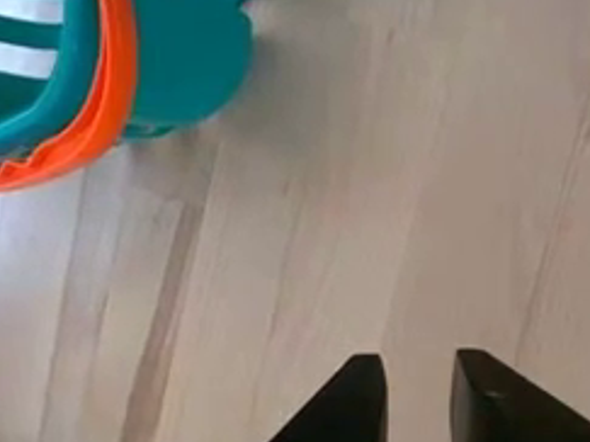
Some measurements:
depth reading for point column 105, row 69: 223 mm
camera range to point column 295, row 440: 77 mm
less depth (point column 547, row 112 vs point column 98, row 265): point column 547, row 112
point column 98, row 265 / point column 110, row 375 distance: 50 mm
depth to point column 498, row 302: 243 mm
